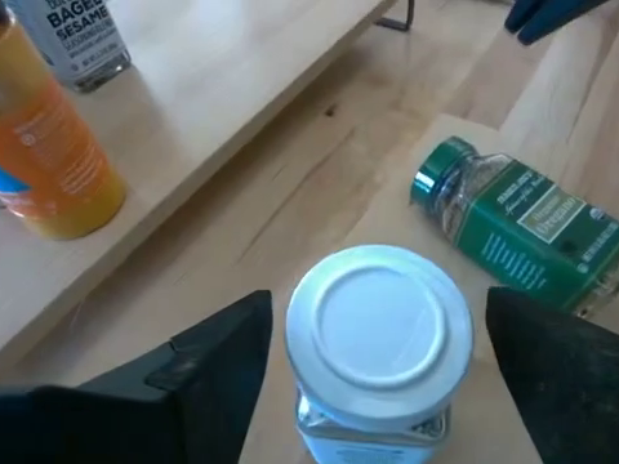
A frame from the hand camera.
L/R of the green jar seen at (528, 232) w.r.t. gripper:
right
measured depth of the green jar seen at (528, 232):
7.5 in
